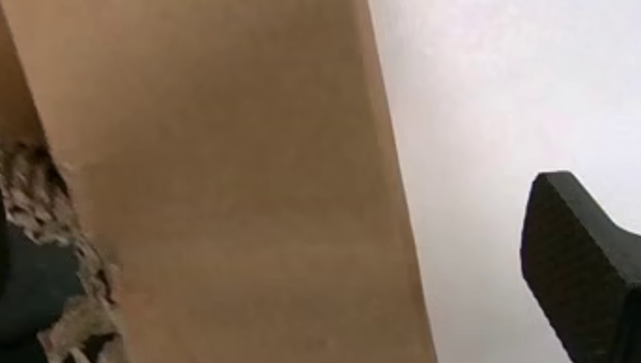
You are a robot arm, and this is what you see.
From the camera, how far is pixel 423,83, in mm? 397 millimeters
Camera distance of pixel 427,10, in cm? 37.8 centimeters
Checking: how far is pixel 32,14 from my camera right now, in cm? 11.9 centimeters
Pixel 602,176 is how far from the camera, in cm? 43.2 centimeters
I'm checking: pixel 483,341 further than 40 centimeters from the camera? Yes
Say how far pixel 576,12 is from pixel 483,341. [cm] 19.6 centimeters
